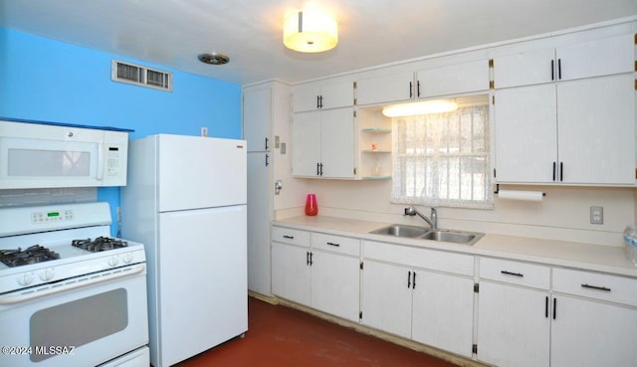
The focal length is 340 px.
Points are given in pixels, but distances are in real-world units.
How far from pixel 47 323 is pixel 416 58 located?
119 inches

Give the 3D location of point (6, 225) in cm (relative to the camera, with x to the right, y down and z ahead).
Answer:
(-192, 26, 210)

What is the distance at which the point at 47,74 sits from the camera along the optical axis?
2.39 meters

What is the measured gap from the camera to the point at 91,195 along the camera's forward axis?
2.54 meters

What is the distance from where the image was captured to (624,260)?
78.8 inches

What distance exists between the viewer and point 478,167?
2.88 meters

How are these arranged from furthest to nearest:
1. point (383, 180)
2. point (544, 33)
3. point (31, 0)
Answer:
1. point (383, 180)
2. point (544, 33)
3. point (31, 0)

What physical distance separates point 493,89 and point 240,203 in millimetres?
2107

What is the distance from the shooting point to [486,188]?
2.83 m

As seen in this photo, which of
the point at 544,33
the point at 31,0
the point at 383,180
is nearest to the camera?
the point at 31,0

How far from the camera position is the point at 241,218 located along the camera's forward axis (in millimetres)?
2793

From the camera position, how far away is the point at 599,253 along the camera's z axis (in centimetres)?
215

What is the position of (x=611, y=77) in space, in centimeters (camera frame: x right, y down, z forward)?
(179, -65, 209)

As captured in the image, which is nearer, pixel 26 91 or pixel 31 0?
pixel 31 0

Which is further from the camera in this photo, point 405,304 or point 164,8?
point 405,304

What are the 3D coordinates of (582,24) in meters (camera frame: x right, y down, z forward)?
(1.66, -1.00, 2.15)

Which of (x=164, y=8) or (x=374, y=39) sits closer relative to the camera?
(x=164, y=8)

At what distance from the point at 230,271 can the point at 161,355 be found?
71cm

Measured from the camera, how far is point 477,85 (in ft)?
8.25

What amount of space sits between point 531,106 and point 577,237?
100 centimetres

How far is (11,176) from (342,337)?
256 centimetres

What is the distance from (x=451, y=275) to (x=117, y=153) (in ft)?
8.34

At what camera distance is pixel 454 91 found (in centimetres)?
260
